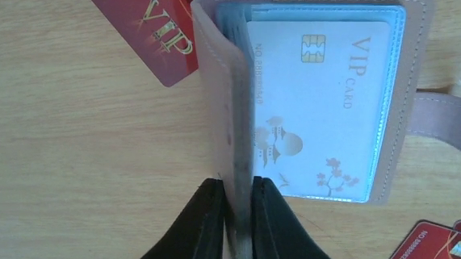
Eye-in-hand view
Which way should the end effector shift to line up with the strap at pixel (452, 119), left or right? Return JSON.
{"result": "right"}
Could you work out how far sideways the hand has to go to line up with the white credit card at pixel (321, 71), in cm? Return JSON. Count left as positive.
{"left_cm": -3.3}
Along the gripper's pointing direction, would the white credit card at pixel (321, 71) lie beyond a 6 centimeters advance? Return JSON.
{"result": false}
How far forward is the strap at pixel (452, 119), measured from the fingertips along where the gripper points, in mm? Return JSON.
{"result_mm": 41}
